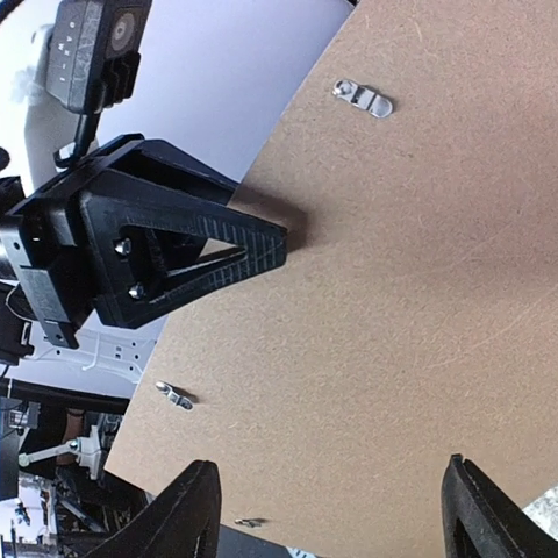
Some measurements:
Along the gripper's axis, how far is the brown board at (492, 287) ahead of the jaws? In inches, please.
3.8 in
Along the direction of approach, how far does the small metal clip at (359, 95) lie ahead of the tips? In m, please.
0.092 m
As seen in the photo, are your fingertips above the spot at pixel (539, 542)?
Yep
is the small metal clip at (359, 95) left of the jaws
Nope
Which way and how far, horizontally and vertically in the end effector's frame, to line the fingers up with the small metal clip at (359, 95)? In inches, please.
Right 0.4 in, up 3.5 in
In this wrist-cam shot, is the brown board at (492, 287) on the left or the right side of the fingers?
Right
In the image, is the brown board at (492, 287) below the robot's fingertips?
Nope
